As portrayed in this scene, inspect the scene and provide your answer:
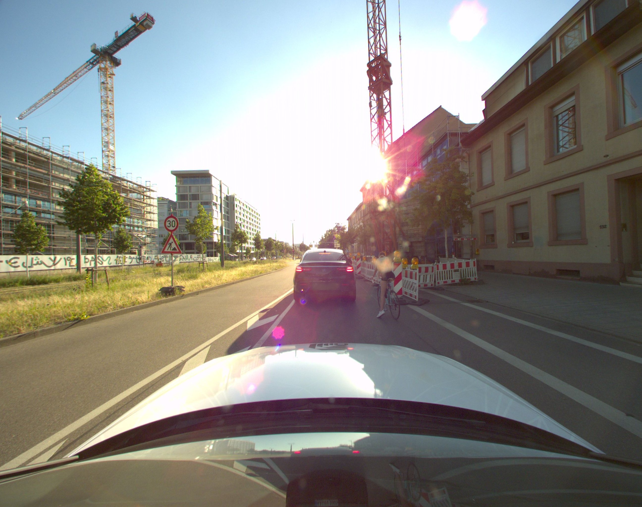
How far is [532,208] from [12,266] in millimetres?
53336

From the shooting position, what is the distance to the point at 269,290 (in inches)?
409

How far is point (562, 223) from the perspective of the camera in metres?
10.1

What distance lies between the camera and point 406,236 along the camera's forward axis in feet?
50.2

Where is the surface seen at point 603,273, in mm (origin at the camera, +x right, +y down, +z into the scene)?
(9892, 760, 8548)

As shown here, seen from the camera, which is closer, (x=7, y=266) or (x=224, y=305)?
(x=224, y=305)

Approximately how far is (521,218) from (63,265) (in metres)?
55.4

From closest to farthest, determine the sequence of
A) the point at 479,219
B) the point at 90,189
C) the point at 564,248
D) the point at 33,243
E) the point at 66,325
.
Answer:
the point at 66,325 → the point at 564,248 → the point at 90,189 → the point at 479,219 → the point at 33,243

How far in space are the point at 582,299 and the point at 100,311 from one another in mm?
12833

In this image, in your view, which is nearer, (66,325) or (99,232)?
(66,325)

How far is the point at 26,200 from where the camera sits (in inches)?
1431

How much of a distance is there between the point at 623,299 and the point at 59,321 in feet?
45.2

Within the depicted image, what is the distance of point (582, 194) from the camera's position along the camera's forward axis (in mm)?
9177

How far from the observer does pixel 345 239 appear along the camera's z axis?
43580 mm

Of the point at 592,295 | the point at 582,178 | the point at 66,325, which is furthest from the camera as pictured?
the point at 582,178

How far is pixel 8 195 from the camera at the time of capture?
36346mm

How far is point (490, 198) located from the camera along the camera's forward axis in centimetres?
1398

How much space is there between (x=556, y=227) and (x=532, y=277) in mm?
2355

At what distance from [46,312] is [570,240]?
56.5ft

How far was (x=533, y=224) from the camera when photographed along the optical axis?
37.0 feet

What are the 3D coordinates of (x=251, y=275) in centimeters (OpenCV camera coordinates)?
(-502, 154, 1617)

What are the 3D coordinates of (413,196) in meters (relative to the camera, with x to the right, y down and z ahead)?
(4.53, -2.82, 12.37)

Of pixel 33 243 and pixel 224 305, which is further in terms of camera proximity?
pixel 33 243
